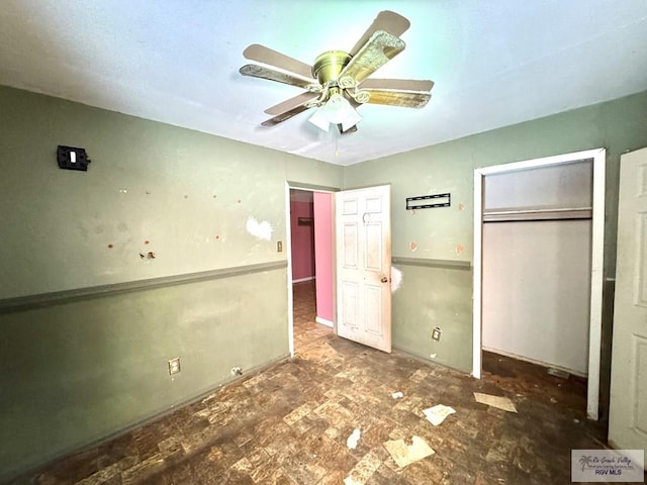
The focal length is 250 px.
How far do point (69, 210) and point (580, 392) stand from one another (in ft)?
14.0

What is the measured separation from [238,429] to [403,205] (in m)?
2.62

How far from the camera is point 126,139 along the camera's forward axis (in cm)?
186

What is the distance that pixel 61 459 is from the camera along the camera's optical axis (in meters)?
1.64

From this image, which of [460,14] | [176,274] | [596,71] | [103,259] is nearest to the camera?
[460,14]

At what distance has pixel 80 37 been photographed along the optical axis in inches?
44.0

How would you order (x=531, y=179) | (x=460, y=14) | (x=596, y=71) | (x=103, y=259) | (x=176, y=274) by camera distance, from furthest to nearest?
(x=531, y=179), (x=176, y=274), (x=103, y=259), (x=596, y=71), (x=460, y=14)

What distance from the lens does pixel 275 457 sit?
164 centimetres

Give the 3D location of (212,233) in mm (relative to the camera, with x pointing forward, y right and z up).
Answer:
(2312, -1026, 80)

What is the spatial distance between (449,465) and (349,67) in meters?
2.29

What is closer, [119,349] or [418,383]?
[119,349]

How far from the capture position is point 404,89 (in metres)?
1.23

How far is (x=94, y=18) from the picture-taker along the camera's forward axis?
1021 mm

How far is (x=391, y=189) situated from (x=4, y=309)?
10.7ft

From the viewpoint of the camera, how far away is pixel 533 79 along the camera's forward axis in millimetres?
1485

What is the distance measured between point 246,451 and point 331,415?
66 cm

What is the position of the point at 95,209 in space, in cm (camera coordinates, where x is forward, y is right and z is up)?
(174, -159, 23)

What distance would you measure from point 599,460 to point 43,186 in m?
3.91

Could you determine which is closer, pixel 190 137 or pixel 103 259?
pixel 103 259

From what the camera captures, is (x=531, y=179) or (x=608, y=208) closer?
(x=608, y=208)

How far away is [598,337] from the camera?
1846 millimetres

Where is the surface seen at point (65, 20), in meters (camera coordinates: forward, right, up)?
(1.02, -1.06, 0.91)

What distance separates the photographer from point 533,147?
2074 mm
